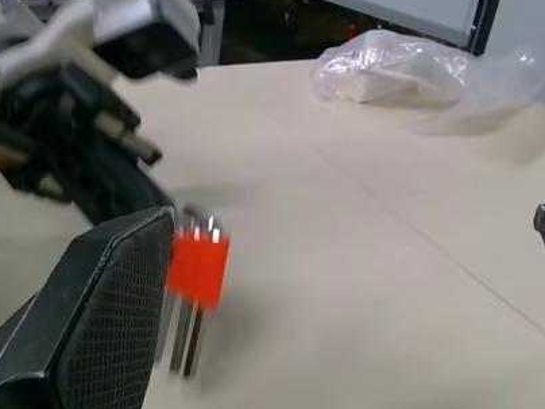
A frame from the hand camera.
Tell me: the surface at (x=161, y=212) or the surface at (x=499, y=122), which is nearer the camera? The closer one is the surface at (x=161, y=212).
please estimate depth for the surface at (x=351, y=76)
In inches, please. Approximately 24 inches.
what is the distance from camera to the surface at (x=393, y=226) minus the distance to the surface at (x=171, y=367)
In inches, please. by 6 inches
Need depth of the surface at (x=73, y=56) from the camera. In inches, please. Close to 9 inches.
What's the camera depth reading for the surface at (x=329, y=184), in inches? I'd estimate 17 inches.
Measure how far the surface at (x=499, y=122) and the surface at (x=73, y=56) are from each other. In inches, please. Close to 19 inches.
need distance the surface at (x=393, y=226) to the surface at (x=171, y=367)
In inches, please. They're about 8 inches apart.
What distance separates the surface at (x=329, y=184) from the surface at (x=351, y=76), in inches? 9 inches or so.
